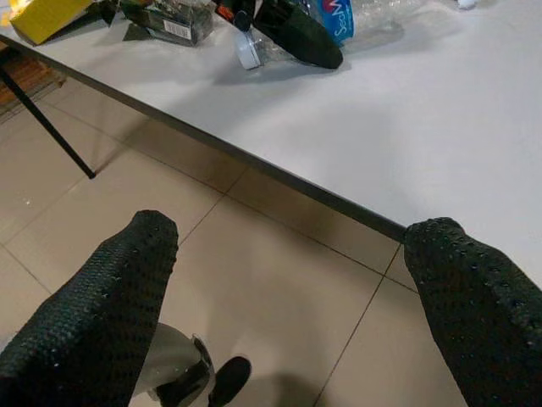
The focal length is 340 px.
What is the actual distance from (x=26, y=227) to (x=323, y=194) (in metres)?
1.204

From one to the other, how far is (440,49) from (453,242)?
23.1 centimetres

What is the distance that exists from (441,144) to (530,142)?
4.7cm

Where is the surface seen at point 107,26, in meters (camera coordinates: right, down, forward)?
(-0.192, -0.203, 0.400)

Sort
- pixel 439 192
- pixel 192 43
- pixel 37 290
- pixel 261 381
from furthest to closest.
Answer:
pixel 37 290
pixel 261 381
pixel 192 43
pixel 439 192

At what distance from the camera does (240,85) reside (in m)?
0.278

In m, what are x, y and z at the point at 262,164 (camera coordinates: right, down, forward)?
(-0.005, -0.024, 0.233)

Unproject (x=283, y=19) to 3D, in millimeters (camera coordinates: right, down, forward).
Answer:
(9, -127, 240)

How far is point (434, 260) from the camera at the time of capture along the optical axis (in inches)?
3.27

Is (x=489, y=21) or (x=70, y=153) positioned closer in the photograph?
(x=489, y=21)

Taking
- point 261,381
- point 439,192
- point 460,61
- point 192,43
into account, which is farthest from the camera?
point 261,381

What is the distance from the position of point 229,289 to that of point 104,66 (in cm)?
63.3

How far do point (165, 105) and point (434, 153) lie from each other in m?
0.206

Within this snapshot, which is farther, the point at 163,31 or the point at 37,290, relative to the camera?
the point at 37,290

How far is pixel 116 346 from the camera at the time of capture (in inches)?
2.54

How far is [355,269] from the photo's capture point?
2.737 ft

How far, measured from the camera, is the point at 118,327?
6.5 centimetres

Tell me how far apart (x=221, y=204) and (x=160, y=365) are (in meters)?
0.618

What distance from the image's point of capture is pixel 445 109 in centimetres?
22.2

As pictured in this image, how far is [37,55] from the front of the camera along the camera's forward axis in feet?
1.322

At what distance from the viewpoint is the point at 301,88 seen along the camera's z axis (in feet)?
0.855

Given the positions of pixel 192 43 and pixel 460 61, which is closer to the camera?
pixel 460 61

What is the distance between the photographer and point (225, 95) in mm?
275
